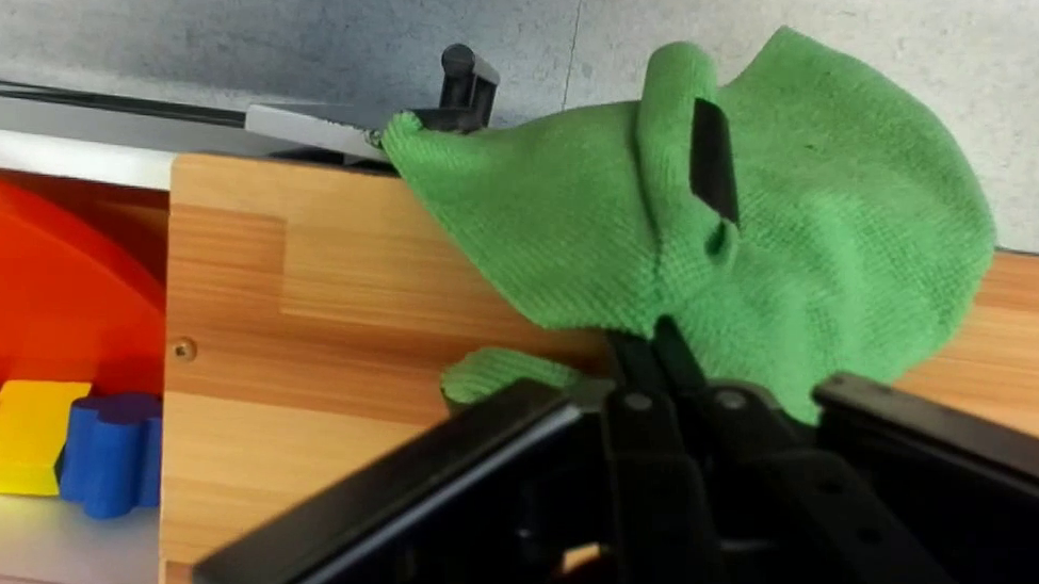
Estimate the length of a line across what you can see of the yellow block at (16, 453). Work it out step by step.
Physical size ≈ 4.7 cm
Endpoints: (4, 494), (39, 382)
Apparent size = √((39 - 4)² + (494 - 382)²) = 117 px
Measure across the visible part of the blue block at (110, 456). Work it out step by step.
Physical size ≈ 4.9 cm
Endpoints: (108, 518), (113, 396)
Apparent size = √((113 - 108)² + (518 - 396)²) = 122 px
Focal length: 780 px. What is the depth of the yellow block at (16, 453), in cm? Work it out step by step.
Distance = focal length × physical size / apparent size = 780 × 4.7 / 117 = 31.3 cm
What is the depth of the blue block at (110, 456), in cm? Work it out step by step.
Distance = focal length × physical size / apparent size = 780 × 4.9 / 122 = 31.3 cm
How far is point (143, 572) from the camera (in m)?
0.29
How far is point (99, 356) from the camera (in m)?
0.33
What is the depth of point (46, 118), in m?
0.28
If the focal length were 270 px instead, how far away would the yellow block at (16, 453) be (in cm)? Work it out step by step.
Distance = focal length × physical size / apparent size = 270 × 4.7 / 117 = 10.8 cm
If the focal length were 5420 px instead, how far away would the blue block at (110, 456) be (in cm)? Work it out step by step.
Distance = focal length × physical size / apparent size = 5420 × 4.9 / 122 = 217.7 cm
